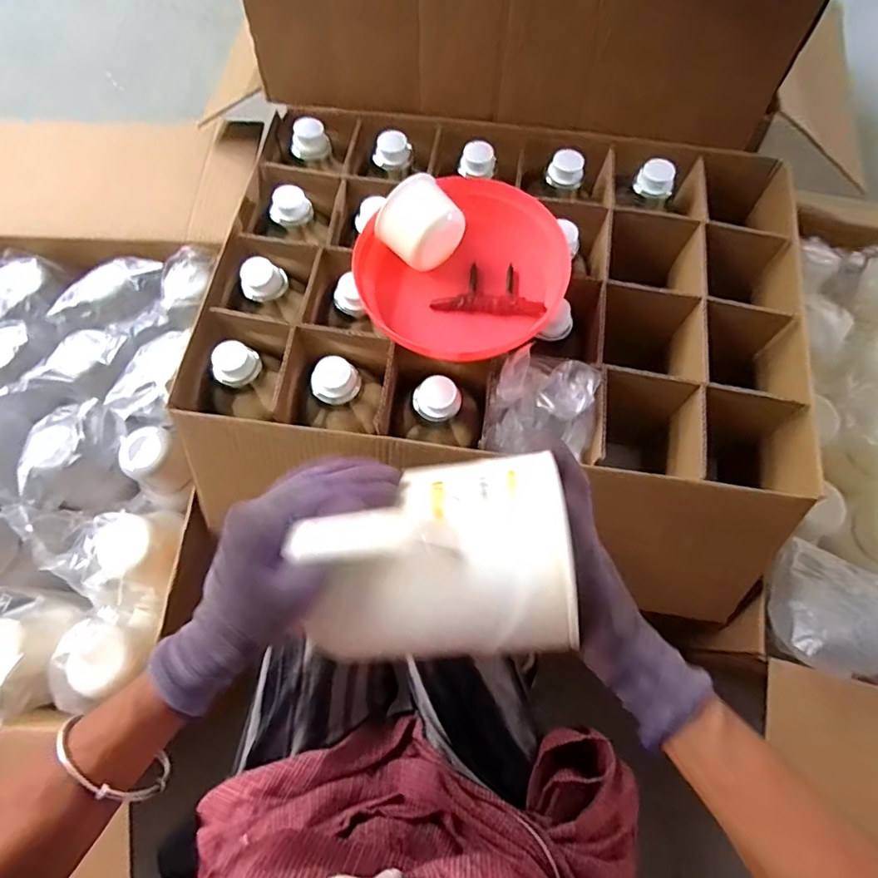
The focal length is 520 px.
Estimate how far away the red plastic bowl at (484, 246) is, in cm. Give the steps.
Opposite edges: (350, 266), (571, 266)
Actual size ≈ 24.6 cm
Apparent size = 571 - 350 = 221 px
Depth = focal length × actual size / apparent size = 520 × 24.6 / 221 = 57.9 cm
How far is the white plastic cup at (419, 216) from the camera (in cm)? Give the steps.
Opposite edges: (389, 194), (453, 253)
Actual size ≈ 9.4 cm
Apparent size = √((453 - 389)² + (253 - 194)²) = 87 px
Depth = focal length × actual size / apparent size = 520 × 9.4 / 87 = 56.2 cm
